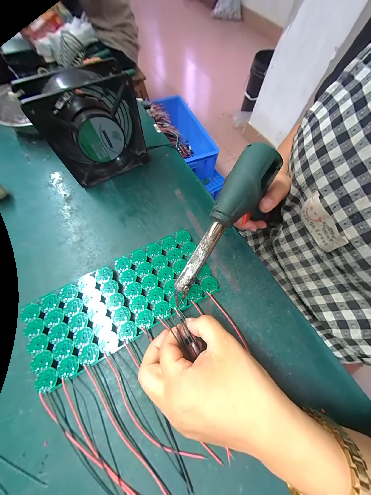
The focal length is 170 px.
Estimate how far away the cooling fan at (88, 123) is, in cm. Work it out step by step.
Opposite edges: (57, 69), (88, 188)
Physical span ≈ 17.0 cm
Span in pixels = √((88 − 57)² + (188 − 69)²) = 123 px
Distance from the camera = focal length × physical span ÷ span in pixels = 170 × 17.0 ÷ 123 = 23.5 cm
